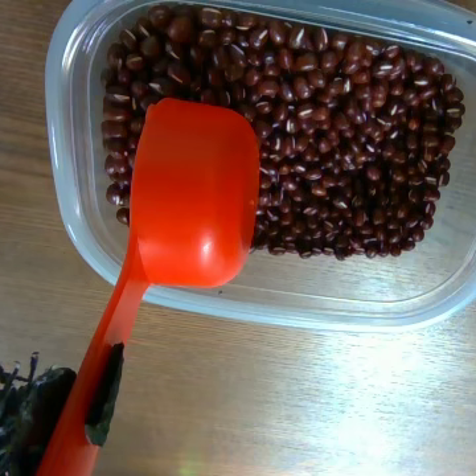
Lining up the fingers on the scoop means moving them 2.7 centimeters left and 3.6 centimeters up.
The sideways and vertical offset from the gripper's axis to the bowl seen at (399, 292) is 6.3 centimeters right and 6.6 centimeters down.
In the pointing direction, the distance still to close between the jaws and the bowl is 14.9 centimeters.
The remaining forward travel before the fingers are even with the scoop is 4.4 centimeters.
